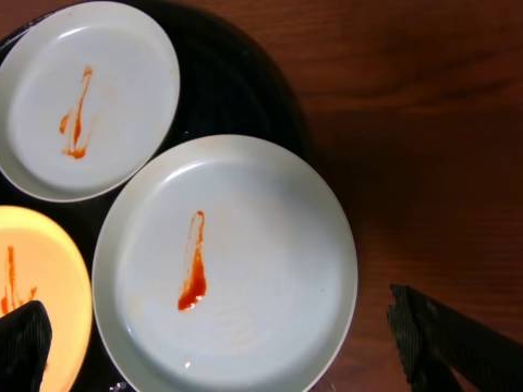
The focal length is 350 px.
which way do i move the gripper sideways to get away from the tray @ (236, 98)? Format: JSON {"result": "left"}
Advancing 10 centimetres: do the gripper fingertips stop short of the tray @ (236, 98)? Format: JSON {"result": true}
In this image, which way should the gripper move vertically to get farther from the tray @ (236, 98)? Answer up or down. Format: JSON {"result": "down"}
